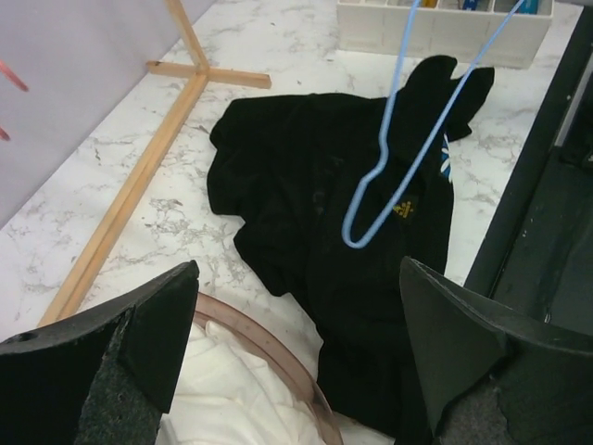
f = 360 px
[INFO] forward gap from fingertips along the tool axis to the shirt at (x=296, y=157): 35.9 centimeters.
